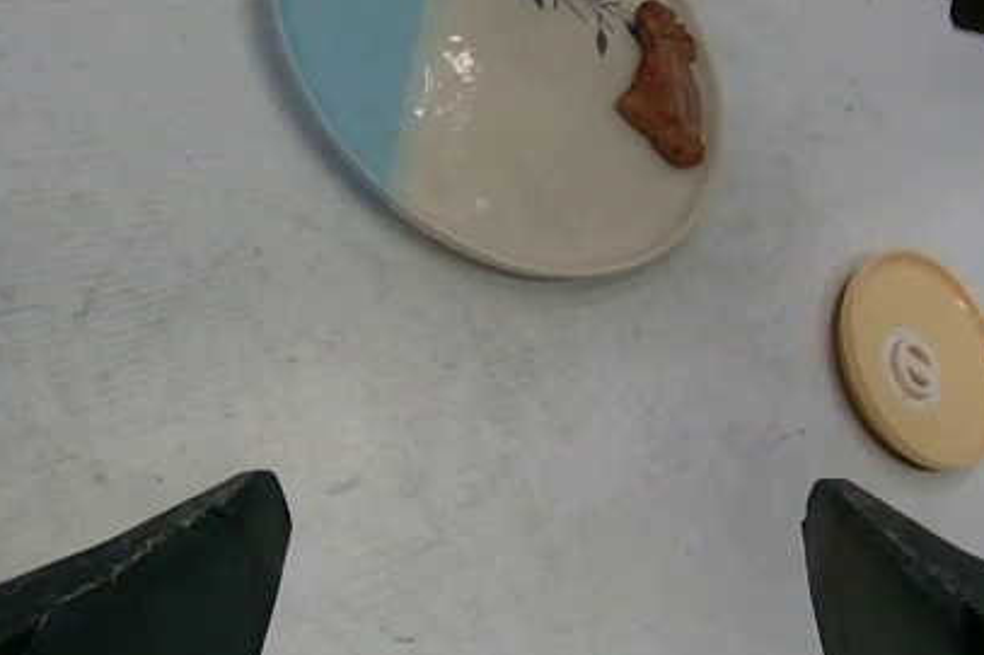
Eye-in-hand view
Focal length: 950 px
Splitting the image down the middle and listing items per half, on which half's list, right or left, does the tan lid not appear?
left
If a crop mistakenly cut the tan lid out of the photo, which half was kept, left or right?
left
